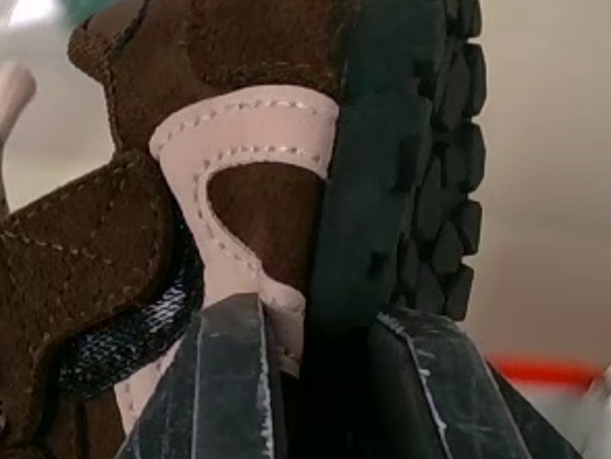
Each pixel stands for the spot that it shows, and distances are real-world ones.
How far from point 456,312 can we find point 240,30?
0.198 feet

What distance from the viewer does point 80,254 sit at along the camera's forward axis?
128 millimetres

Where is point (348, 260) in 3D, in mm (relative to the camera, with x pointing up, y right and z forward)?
(-4, 5, 104)

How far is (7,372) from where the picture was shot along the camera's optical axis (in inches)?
5.16

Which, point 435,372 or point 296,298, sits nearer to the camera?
point 435,372

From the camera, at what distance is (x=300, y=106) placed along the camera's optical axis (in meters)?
0.117

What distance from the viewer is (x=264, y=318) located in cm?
10.0

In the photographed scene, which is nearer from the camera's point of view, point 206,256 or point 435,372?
point 435,372

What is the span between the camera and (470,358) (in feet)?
0.272

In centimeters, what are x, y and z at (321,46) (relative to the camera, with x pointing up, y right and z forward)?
(2.6, 0.2, 12.1)

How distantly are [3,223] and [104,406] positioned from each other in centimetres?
3.6

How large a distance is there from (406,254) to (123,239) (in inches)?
1.72

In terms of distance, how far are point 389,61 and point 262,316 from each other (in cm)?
4.2

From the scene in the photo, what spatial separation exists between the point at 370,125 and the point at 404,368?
42mm

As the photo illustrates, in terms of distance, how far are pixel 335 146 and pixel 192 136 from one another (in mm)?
23

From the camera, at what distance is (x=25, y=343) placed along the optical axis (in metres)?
0.129

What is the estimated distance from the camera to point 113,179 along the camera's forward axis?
12.9cm

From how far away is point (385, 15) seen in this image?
0.122 m

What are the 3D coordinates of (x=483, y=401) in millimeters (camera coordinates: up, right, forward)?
(-16, 16, 74)

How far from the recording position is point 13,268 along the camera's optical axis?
0.434 feet
